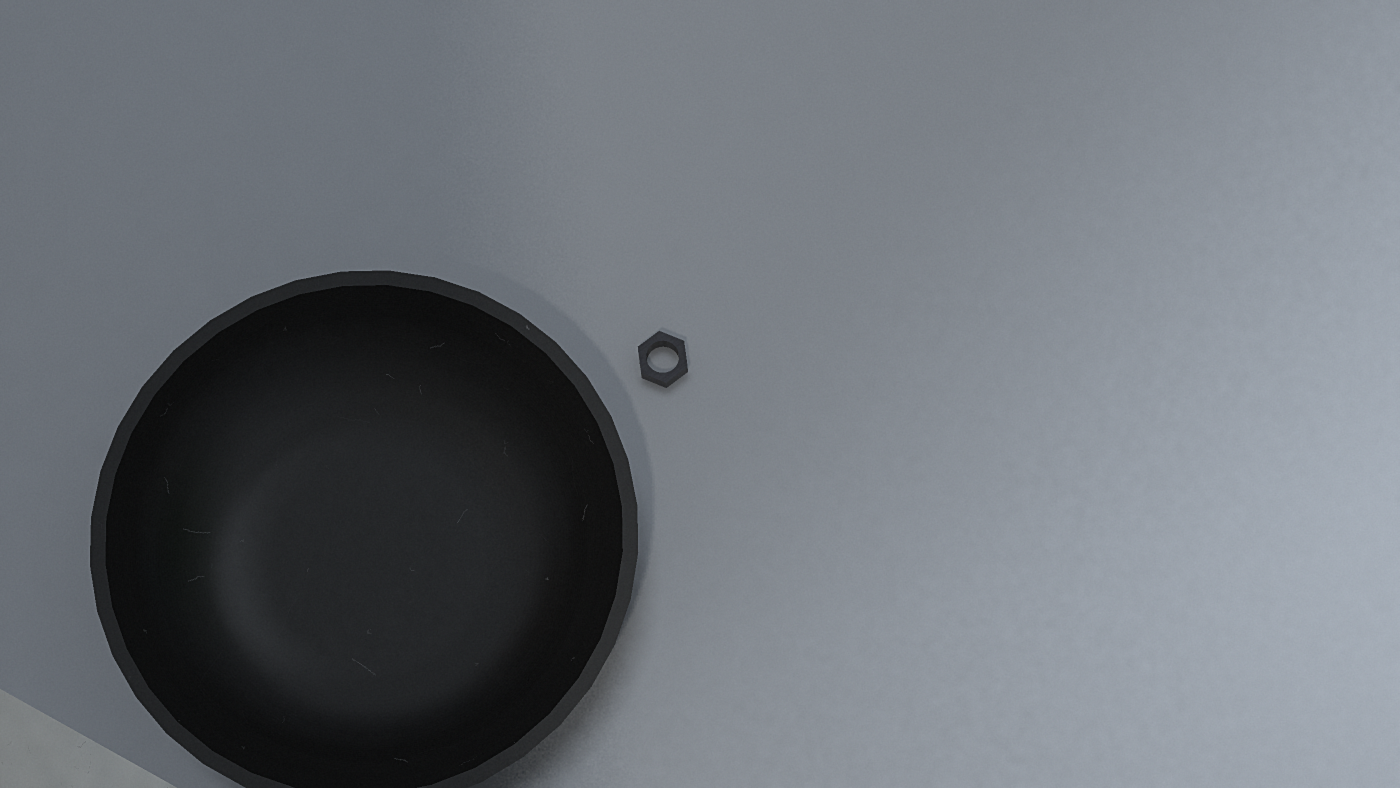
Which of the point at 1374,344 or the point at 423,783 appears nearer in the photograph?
the point at 423,783

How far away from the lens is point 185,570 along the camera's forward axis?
0.594 metres

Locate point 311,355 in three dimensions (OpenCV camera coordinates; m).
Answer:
(-0.078, -0.008, 0.600)

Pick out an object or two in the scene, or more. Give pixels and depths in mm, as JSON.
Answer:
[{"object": "nut", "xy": [662, 342], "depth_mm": 612}]

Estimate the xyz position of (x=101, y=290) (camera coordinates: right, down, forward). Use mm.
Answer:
(-124, -22, 618)

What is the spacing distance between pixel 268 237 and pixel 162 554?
0.073 metres

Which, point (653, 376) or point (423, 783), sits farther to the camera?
point (653, 376)

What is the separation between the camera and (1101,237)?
621 mm

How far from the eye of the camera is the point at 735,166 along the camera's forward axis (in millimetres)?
624

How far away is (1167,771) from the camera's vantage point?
0.596m

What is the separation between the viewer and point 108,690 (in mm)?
600

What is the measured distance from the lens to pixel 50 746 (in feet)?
1.189

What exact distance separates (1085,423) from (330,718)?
0.165 metres

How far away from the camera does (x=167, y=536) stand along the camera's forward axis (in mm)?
592

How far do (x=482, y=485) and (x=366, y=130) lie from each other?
81 mm

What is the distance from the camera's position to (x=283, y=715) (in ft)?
1.929

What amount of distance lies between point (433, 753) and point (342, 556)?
4.8 cm
